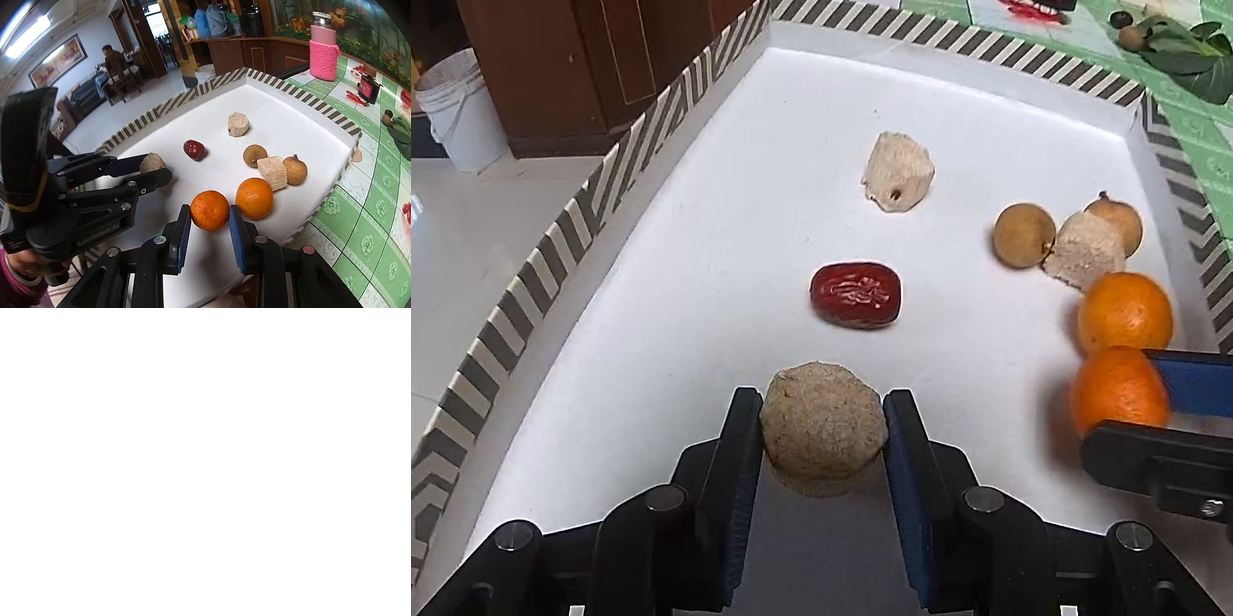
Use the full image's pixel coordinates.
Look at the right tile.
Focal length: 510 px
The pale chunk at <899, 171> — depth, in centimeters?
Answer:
Roughly 18.1 cm from the viewpoint.
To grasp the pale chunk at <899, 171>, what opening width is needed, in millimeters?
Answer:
My estimate is 26 mm.
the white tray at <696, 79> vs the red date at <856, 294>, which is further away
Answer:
I think the white tray.
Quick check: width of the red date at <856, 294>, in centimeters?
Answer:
Just about 2.8 cm.
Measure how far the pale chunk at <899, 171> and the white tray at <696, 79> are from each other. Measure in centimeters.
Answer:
Approximately 9.1 cm.
